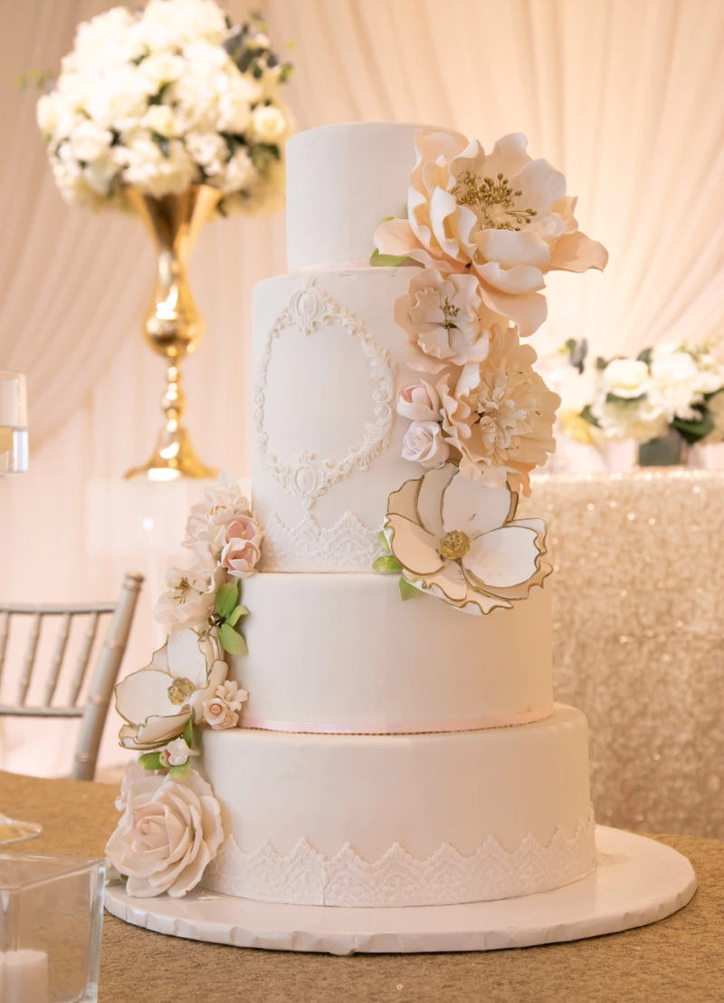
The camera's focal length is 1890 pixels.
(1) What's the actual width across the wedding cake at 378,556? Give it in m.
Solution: 0.29
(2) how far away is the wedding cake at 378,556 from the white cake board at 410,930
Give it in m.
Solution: 0.32
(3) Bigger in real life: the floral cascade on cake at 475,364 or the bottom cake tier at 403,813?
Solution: floral cascade on cake
